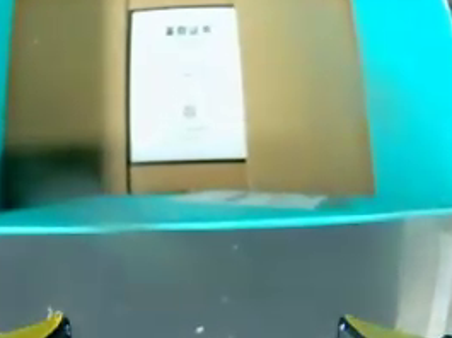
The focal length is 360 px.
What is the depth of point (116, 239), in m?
0.35
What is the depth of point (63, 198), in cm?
34.5
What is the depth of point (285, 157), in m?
0.34
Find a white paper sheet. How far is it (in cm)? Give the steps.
Position in the image: (186, 82)
Opposite edges: (128, 86), (242, 83)
Apparent size = √((242 - 128)² + (86 - 83)²) = 114 px
Real size ≈ 11.4 cm
Depth = focal length · real size / apparent size = 360 · 11.4 / 114 = 36.0 cm
